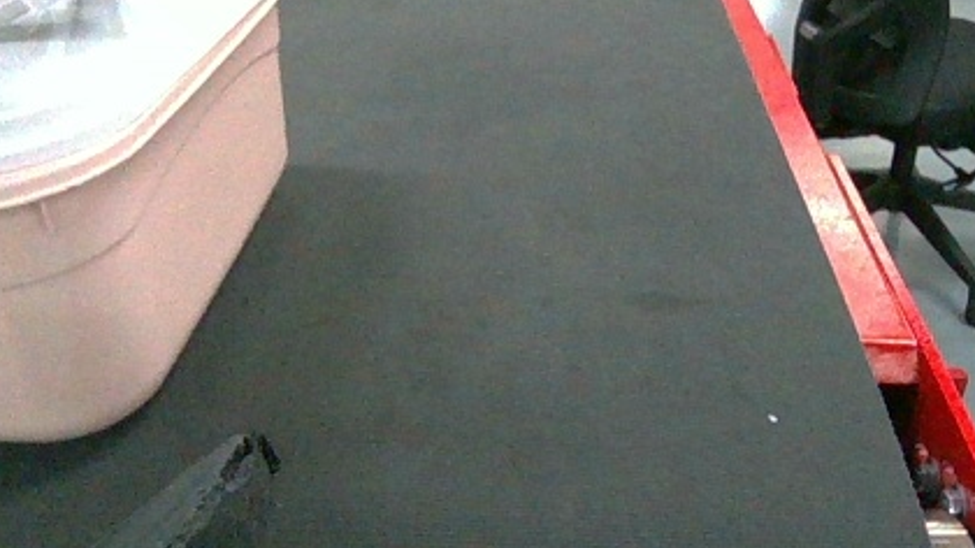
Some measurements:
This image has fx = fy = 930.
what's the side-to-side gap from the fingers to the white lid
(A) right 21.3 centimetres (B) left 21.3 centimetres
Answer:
B
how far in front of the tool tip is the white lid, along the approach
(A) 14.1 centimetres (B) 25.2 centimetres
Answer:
B
